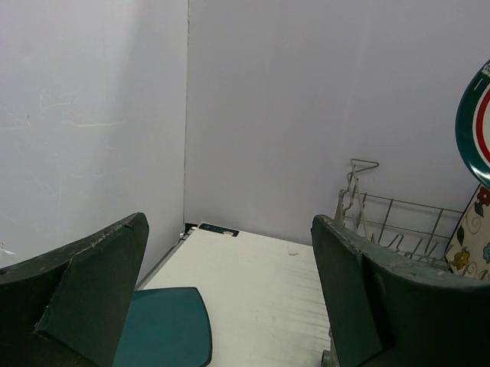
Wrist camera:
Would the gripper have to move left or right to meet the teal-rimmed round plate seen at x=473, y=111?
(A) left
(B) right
B
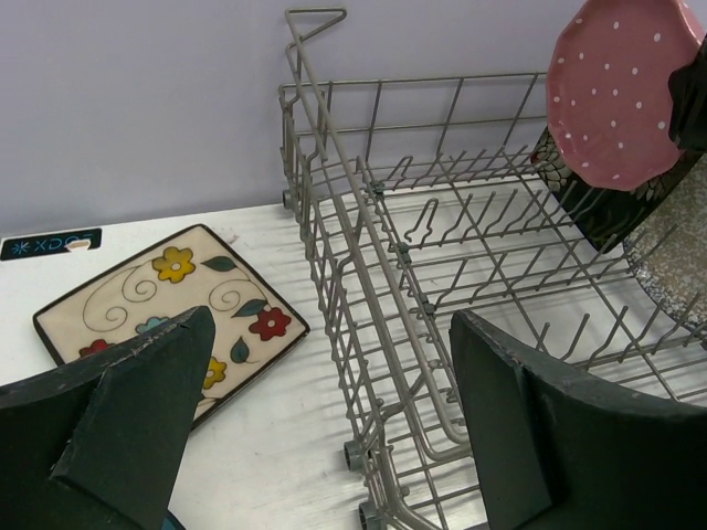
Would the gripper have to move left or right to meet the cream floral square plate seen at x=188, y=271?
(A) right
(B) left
B
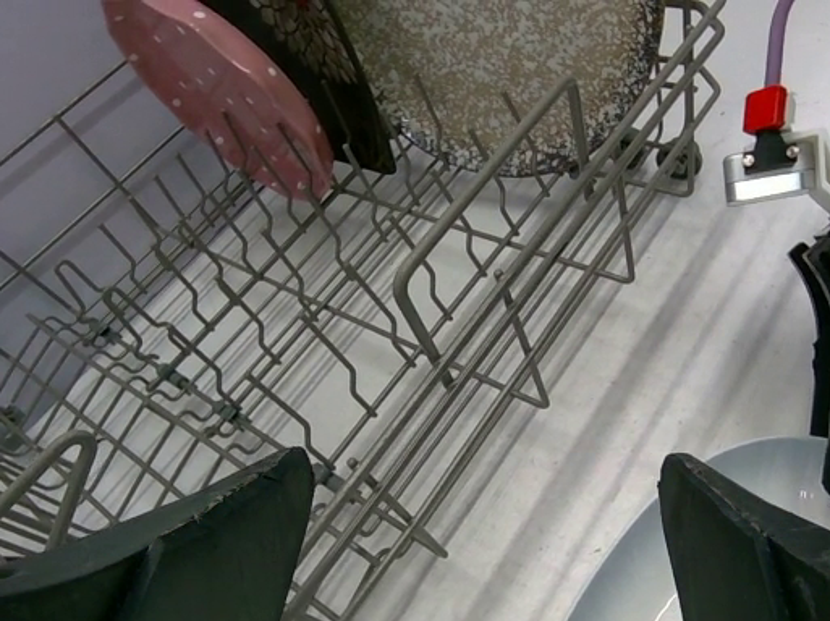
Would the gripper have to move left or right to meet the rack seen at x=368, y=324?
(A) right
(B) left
B
